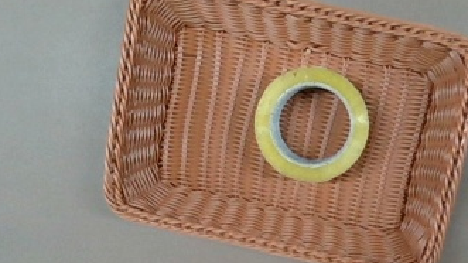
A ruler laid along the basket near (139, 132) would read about 35cm.
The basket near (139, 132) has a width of 24cm.
